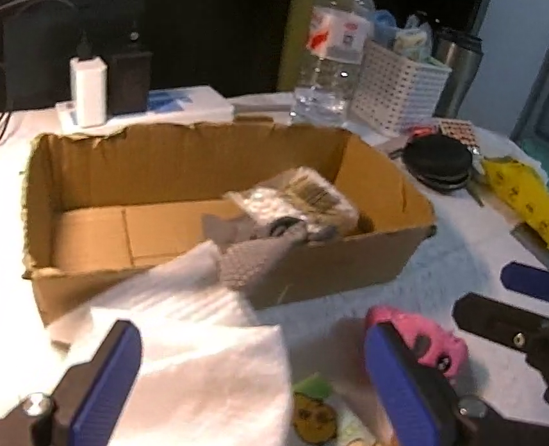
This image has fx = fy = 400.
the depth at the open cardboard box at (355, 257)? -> 9.4 inches.
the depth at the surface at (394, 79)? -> 18.9 inches.
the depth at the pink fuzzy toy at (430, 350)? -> 8.6 inches.
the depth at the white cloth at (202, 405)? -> 5.4 inches.
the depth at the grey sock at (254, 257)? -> 6.8 inches.
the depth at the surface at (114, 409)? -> 3.3 inches.
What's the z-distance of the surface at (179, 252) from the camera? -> 10.4 inches.
